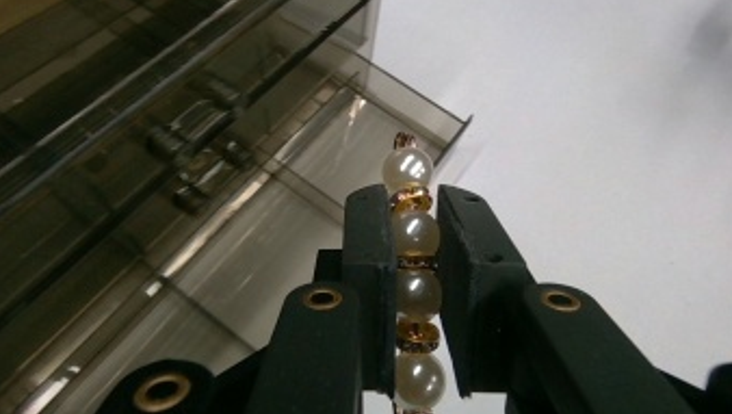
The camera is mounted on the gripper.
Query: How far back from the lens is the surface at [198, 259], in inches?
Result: 8.5 inches.
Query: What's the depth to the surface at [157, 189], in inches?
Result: 6.3 inches.
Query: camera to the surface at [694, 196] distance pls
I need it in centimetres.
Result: 26.4 centimetres.
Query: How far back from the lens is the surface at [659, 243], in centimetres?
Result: 24.7 centimetres.
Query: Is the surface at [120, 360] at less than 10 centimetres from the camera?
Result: No.
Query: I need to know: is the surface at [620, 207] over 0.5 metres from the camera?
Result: No.
